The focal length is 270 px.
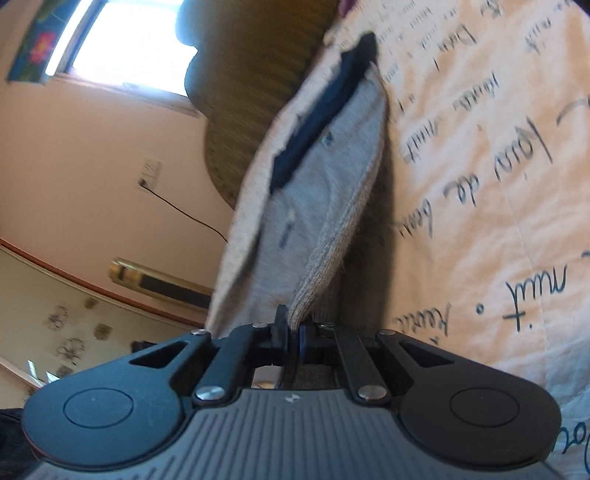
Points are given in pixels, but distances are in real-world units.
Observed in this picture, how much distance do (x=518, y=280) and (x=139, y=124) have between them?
5.085 ft

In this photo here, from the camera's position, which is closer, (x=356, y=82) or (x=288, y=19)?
(x=356, y=82)

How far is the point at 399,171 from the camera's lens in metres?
0.201

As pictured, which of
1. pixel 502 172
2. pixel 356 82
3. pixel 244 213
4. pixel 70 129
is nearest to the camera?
pixel 502 172

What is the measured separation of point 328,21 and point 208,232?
4.325 feet

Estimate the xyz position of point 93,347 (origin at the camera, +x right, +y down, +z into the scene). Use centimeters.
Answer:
(-100.3, 49.0, 105.4)

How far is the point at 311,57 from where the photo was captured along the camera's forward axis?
1.164m

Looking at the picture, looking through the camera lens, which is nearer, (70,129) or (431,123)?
(431,123)

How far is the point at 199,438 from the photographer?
42 millimetres

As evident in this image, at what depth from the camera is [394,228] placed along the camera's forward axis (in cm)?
19.0

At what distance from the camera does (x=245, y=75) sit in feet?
3.750

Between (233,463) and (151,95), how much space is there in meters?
1.572

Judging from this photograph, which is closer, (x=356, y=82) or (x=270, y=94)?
(x=356, y=82)

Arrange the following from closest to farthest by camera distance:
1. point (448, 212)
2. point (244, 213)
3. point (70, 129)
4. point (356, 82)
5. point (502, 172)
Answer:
point (502, 172) → point (448, 212) → point (356, 82) → point (244, 213) → point (70, 129)

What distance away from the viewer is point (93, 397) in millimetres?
45

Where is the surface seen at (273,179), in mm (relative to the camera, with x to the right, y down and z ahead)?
(-44, -157, 605)

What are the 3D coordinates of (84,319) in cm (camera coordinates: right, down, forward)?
(-115.5, 38.5, 117.0)

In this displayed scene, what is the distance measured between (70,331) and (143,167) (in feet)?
3.108

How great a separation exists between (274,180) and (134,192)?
104.3 centimetres

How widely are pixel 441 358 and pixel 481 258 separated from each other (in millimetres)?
76

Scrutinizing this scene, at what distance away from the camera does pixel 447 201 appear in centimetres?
14.6

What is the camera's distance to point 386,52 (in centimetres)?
28.3

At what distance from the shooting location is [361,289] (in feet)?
0.689
